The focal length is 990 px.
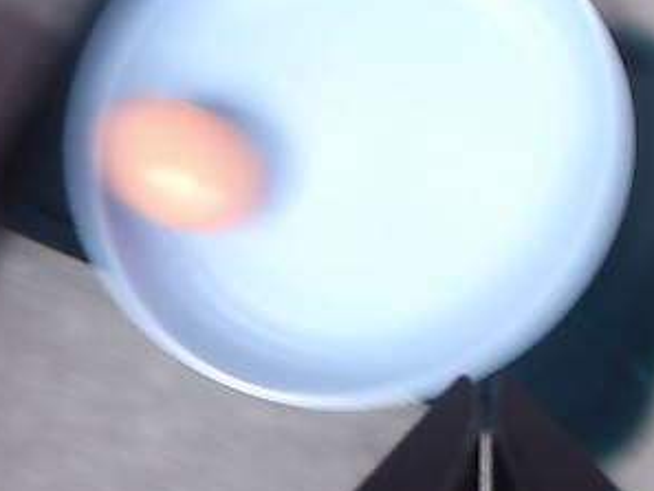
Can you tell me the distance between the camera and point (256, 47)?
400mm

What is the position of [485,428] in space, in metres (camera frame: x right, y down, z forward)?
(0.019, 0.022, 0.119)

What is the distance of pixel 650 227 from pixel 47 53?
0.254m

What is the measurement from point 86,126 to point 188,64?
0.147ft

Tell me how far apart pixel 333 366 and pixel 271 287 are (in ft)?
0.140

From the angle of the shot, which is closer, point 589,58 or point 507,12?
point 589,58

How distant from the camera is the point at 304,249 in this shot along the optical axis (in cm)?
38.2

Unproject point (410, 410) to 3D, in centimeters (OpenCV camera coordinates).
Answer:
(3.1, 6.0, 36.7)

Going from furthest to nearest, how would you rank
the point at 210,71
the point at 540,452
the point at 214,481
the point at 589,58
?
the point at 210,71
the point at 214,481
the point at 589,58
the point at 540,452

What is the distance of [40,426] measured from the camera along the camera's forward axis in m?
0.391

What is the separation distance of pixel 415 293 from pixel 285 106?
0.299 ft

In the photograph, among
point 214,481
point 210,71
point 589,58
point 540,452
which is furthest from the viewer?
point 210,71

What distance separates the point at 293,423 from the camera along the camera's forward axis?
1.227ft

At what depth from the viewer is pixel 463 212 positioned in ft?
1.216

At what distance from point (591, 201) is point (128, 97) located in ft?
0.583

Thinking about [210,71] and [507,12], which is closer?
[507,12]

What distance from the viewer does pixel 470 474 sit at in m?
0.100

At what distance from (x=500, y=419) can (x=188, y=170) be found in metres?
0.256

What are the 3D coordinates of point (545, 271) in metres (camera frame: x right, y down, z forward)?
(0.075, 0.010, 0.341)

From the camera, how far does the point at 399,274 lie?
372mm

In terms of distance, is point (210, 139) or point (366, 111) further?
point (366, 111)

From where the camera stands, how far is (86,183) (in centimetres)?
38.1

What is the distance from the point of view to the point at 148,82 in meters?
0.394
